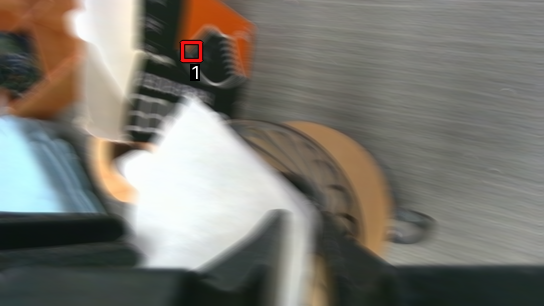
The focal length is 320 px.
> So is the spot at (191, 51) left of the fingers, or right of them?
left
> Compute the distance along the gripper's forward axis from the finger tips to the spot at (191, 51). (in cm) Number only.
17.1
